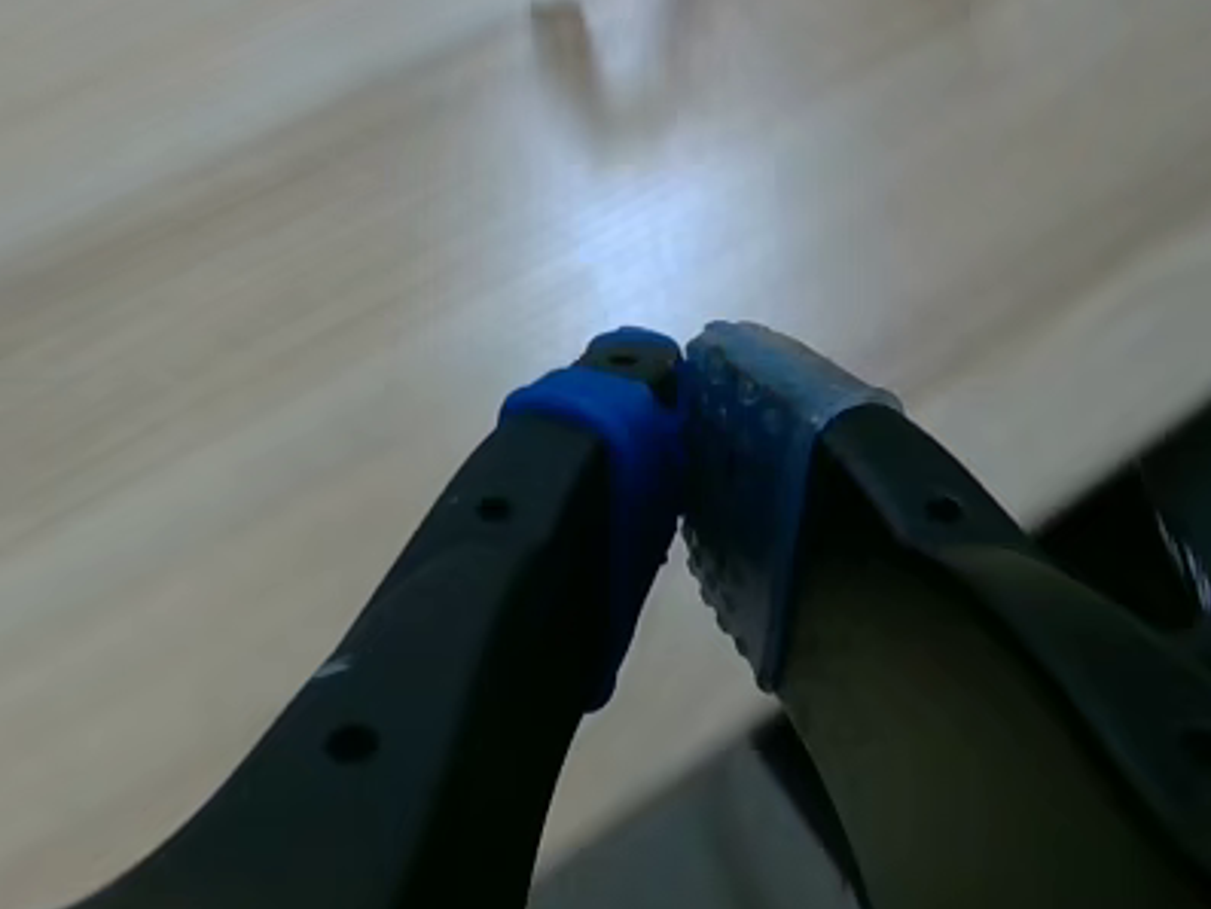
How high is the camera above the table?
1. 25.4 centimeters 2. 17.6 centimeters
1.
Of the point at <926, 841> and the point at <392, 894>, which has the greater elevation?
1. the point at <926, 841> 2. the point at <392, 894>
2.
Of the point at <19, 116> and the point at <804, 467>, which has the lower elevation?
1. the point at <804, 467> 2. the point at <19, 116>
2.
